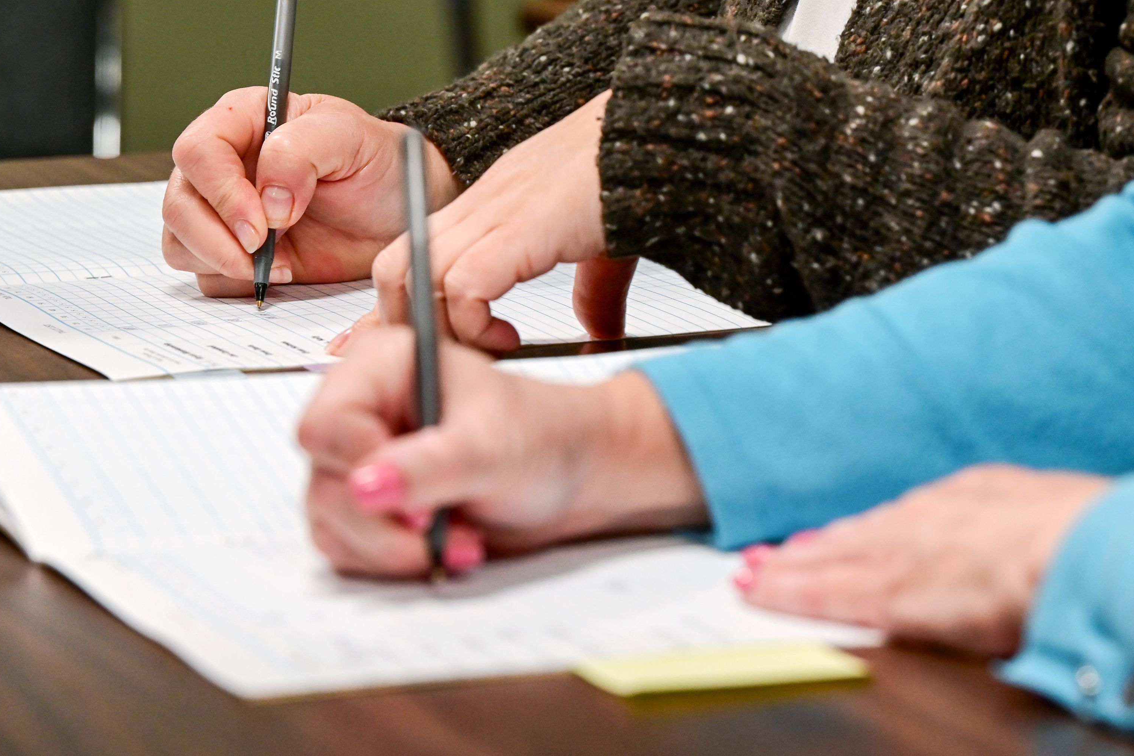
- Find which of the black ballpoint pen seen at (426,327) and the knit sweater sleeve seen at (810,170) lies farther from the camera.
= knit sweater sleeve
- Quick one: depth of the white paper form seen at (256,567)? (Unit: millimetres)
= 725
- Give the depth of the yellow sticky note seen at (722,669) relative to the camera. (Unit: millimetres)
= 659
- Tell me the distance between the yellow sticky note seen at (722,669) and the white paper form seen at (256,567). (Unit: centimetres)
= 15.3
